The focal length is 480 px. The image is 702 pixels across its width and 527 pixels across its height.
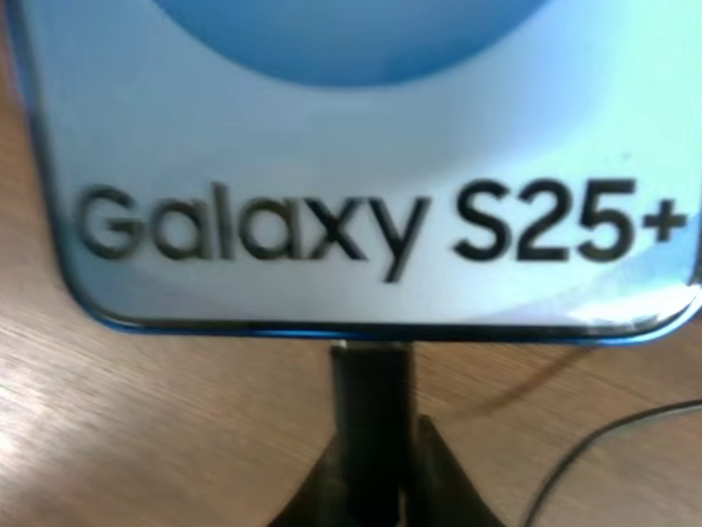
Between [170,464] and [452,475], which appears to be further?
[170,464]

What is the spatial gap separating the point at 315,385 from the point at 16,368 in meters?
0.187

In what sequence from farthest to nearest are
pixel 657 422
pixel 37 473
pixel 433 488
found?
pixel 37 473 → pixel 657 422 → pixel 433 488

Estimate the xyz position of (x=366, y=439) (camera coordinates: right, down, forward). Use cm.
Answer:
(0.3, 2.8, 7.4)

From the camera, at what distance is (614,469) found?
0.769 feet

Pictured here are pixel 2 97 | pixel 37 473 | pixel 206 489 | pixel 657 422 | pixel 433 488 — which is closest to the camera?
pixel 433 488

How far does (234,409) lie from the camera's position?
277mm

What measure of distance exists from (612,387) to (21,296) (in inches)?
13.94

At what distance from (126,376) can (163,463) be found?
0.179 ft

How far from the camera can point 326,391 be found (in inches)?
10.57

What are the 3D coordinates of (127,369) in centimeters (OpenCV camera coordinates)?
(-13.1, 6.3, 29.3)

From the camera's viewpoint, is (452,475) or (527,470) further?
(527,470)

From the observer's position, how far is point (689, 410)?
0.231 metres

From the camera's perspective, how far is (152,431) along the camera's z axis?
28.4 centimetres

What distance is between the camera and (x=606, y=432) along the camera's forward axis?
238 mm

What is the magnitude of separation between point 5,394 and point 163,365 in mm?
102

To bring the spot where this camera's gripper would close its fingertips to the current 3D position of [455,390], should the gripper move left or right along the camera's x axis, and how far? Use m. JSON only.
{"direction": "right", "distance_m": 0.049}

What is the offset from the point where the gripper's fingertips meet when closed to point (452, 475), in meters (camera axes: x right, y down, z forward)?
(0.006, -0.004, -0.026)

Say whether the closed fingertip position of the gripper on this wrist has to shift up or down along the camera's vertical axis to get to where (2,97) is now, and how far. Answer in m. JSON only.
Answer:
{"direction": "up", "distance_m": 0.146}

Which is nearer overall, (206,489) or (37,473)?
(206,489)

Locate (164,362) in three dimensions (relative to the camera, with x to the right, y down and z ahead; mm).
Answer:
(-109, 58, 289)

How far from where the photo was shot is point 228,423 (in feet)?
0.907

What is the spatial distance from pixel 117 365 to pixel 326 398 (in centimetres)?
12.8

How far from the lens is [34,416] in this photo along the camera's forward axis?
29.9 cm

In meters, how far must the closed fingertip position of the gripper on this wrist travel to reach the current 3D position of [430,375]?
0.171

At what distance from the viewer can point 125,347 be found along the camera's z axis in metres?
0.295

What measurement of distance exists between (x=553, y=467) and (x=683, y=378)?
8.3cm
